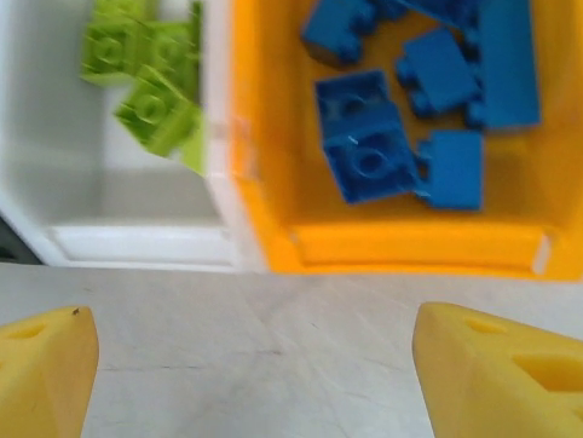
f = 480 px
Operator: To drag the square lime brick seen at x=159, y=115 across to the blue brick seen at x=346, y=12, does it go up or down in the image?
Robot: Up.
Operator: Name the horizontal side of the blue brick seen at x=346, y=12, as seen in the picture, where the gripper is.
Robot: Left.
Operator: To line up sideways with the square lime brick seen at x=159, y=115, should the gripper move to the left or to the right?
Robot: Left.
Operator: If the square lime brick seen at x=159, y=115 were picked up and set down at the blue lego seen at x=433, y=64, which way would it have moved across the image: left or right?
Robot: Right.
